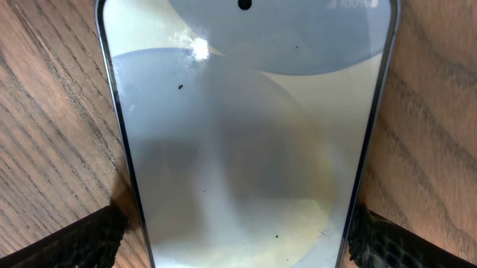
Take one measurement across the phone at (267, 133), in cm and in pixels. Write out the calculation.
Real size: about 8.5 cm
Edges: (121, 133), (370, 133)
Size in pixels = 370 - 121 = 249 px
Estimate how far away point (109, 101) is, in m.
0.079
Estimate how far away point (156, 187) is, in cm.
8.9
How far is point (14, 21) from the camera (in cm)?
7.0
